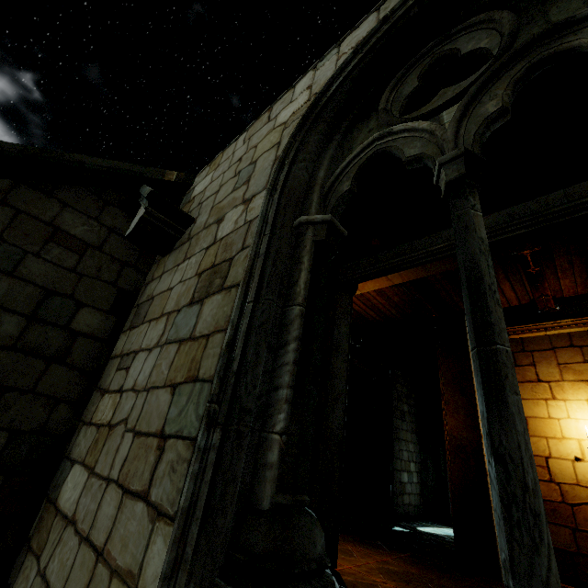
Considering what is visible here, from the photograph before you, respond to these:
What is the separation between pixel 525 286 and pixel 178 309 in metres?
6.90

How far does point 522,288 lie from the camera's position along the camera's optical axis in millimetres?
6301

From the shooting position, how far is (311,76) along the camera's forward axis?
10.8 feet

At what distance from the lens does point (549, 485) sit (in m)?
5.46

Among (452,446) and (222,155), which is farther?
(452,446)

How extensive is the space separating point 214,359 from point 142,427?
87 cm

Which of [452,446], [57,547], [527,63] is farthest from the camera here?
[452,446]

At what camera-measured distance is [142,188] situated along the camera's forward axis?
4176 mm

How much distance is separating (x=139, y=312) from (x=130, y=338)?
0.37m

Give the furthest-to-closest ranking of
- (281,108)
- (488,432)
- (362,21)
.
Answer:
(281,108)
(362,21)
(488,432)

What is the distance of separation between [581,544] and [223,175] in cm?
821

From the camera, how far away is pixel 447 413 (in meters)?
6.79

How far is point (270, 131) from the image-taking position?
3383 mm

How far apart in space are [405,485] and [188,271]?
1162 centimetres

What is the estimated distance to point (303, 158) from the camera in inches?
99.2

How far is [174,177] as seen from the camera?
4.70m

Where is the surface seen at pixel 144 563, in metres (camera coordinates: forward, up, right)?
(1.53, -1.41, -0.78)

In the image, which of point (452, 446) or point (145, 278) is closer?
point (145, 278)

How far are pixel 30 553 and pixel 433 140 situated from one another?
4641 mm

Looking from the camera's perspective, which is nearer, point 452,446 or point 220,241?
point 220,241

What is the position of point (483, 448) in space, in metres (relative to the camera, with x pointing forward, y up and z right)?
(6.06, -3.19, 3.91)

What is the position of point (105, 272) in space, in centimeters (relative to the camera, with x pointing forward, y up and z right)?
(384, 28, -246)

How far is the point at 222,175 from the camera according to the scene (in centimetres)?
392
